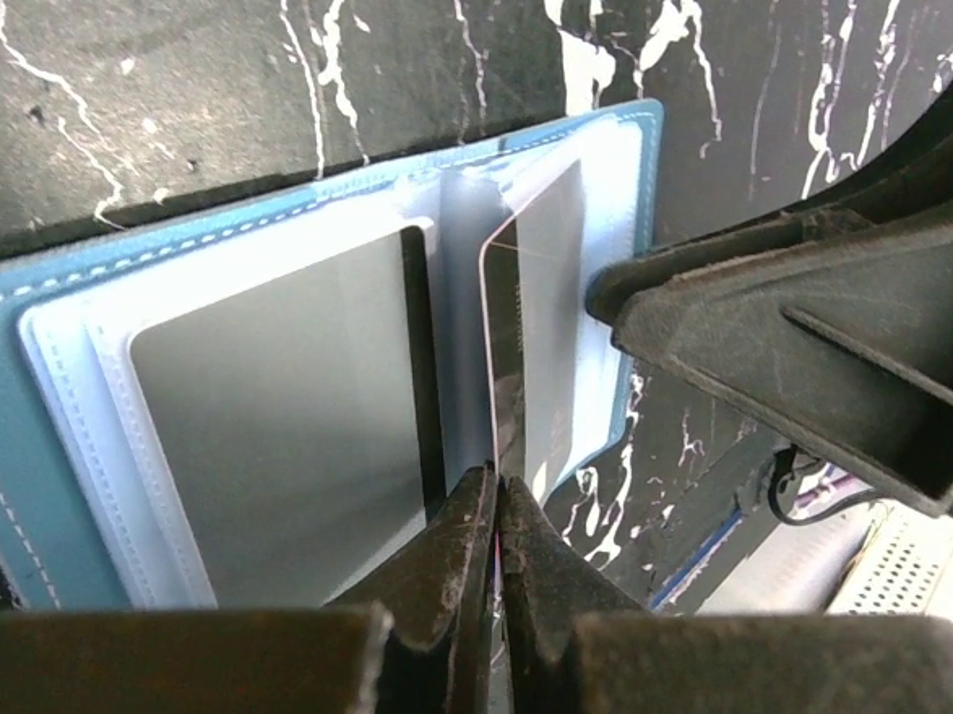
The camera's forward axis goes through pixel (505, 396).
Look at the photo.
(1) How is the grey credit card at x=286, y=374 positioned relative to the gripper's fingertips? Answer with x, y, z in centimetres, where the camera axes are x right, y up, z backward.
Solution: (-3.4, 2.1, 3.1)
